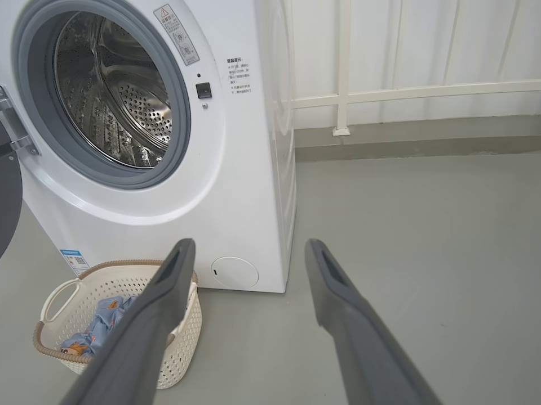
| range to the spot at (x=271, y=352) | 52.2 cm |
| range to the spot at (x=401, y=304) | 59.1 cm |
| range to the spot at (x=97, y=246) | 61.2 cm |
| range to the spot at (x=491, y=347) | 50.0 cm |
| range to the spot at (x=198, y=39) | 36.6 cm |
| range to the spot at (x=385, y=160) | 117.7 cm |
